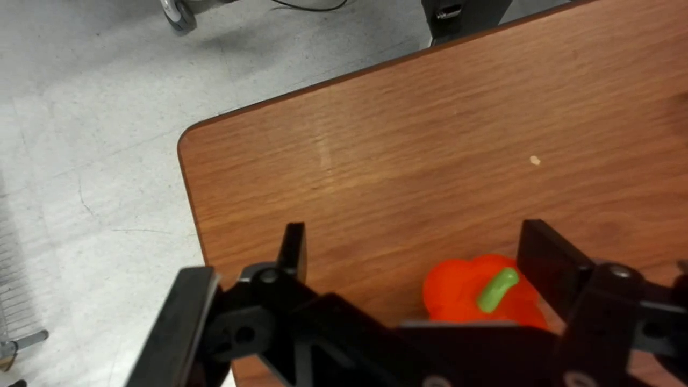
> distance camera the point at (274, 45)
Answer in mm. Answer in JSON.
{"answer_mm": 969}
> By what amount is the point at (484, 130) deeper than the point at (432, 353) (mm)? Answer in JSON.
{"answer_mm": 133}
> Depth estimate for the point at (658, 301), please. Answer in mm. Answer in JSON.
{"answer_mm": 110}
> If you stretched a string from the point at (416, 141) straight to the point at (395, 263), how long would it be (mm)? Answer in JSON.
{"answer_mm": 67}
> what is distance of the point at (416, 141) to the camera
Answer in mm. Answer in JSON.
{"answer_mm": 215}
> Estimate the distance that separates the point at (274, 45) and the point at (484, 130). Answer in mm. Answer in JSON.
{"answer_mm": 862}
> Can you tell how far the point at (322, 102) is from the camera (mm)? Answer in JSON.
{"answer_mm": 221}
